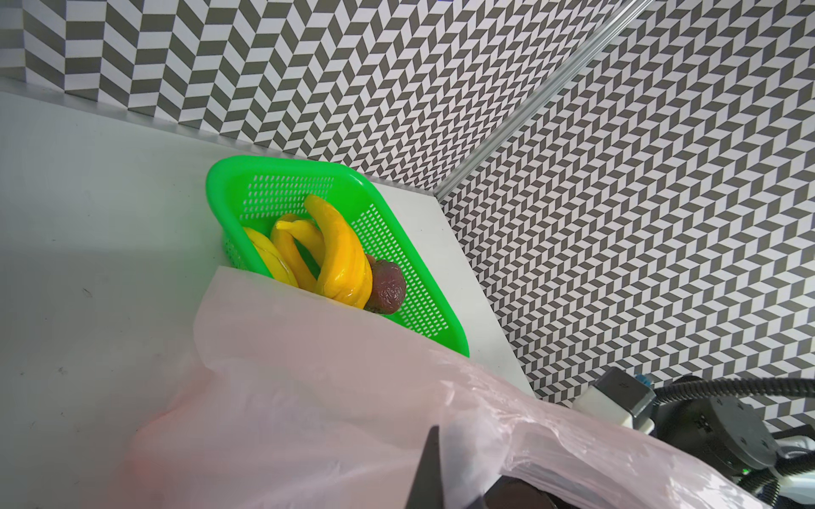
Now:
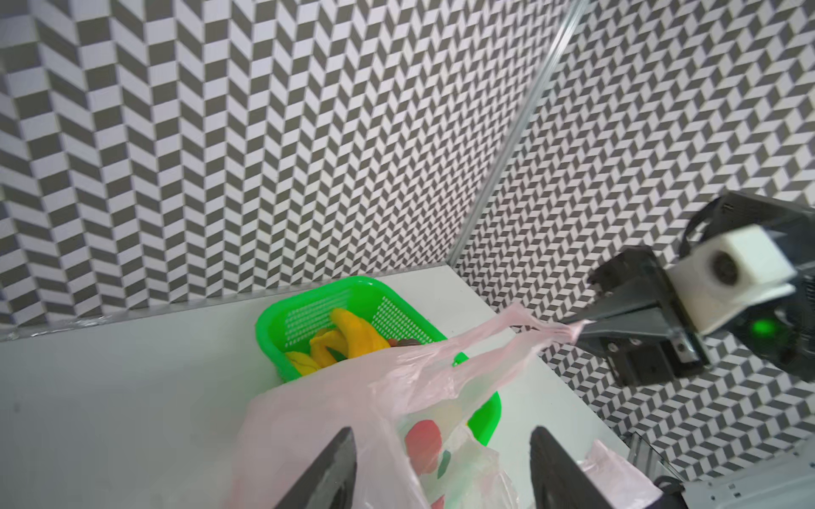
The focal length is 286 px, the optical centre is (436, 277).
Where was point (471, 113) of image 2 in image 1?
[535, 27]
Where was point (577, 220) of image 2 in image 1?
[584, 202]
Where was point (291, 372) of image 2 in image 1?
[250, 258]
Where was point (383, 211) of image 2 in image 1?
[395, 103]
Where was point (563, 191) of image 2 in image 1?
[583, 167]
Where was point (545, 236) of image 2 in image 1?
[546, 206]
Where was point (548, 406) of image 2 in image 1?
[494, 366]
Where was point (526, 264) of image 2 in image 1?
[515, 226]
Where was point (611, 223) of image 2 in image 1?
[615, 218]
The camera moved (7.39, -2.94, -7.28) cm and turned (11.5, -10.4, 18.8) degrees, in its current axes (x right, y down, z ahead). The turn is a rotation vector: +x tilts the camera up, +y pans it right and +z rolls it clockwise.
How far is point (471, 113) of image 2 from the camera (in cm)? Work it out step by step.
Same point in image 1: (535, 27)
Lens distortion: small, but non-square pixels can throw off triangulation
Depth ≈ 69.7 cm
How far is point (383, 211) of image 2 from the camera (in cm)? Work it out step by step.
Same point in image 1: (395, 103)
Lens distortion: small, but non-square pixels can throw off triangulation
Depth ≈ 70.4 cm
